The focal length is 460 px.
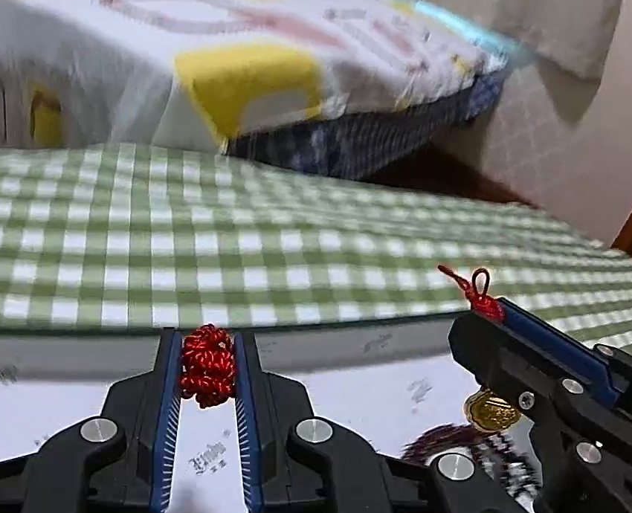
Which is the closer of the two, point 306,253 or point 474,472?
point 474,472

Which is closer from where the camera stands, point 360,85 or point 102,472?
point 102,472

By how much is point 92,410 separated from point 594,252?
581 millimetres

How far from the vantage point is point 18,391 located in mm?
177

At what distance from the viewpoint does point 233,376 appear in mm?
116

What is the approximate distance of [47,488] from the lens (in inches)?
2.25

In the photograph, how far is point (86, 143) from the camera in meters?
0.46

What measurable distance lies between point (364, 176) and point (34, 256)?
2.273 feet

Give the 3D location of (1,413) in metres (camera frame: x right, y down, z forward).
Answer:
(-0.140, 0.077, 0.166)

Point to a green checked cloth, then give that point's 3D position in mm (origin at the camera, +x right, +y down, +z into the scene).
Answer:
(60,234), at (-164, -13, 264)

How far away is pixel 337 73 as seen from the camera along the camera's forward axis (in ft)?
1.89

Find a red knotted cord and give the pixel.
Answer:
[207,366]

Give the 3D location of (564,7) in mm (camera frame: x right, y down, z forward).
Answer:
(887, -781, 1200)

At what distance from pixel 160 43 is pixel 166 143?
0.378 feet

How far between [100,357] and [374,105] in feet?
2.08

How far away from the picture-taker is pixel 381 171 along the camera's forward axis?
981 mm

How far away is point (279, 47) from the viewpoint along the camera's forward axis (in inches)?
19.66

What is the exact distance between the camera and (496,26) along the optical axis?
4.400 feet

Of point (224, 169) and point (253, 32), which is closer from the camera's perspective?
point (224, 169)
